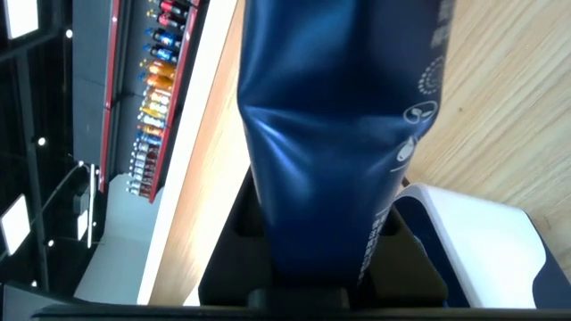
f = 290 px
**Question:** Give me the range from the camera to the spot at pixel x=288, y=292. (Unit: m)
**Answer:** Roughly 0.065 metres from the viewpoint.

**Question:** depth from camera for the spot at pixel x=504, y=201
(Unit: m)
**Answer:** Around 0.160 metres.

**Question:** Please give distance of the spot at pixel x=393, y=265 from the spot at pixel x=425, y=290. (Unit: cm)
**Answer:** Best guess: 0.9 centimetres.

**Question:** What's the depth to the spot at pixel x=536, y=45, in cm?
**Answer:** 16.7 centimetres.

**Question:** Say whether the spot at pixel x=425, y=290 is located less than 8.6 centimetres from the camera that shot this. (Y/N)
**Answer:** Y.

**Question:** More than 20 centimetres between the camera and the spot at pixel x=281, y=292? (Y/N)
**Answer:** N.

